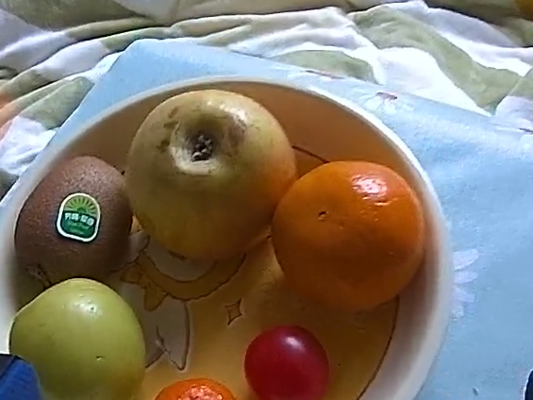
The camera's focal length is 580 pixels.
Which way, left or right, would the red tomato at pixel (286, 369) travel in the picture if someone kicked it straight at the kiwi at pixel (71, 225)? left
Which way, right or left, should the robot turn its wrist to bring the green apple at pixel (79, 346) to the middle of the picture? left
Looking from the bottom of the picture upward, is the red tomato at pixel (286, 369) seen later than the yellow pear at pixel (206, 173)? no
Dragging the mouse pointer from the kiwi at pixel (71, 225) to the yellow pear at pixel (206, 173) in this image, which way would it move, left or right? right
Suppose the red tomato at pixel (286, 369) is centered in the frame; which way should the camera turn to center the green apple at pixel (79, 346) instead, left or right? left
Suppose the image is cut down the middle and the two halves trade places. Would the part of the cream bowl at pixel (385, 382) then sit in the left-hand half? yes
